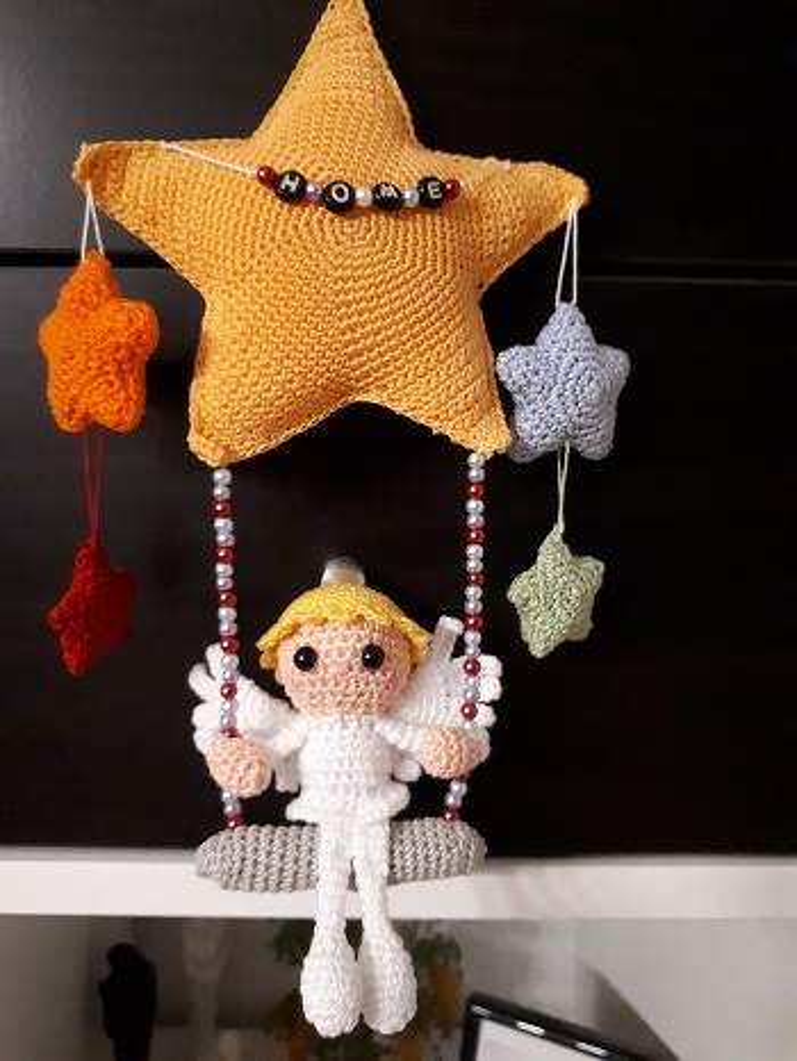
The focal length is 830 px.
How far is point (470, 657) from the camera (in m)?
0.33
